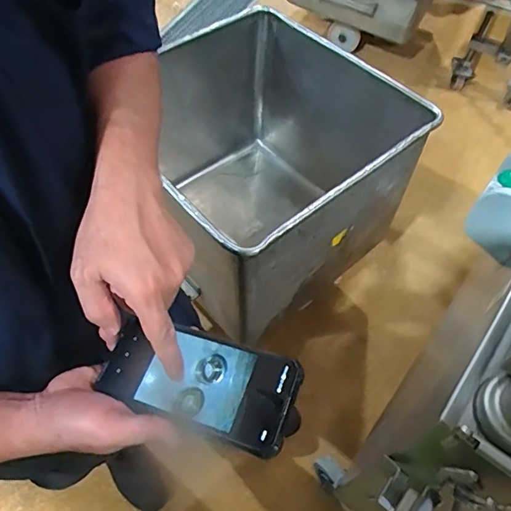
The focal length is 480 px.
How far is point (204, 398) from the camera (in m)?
0.400
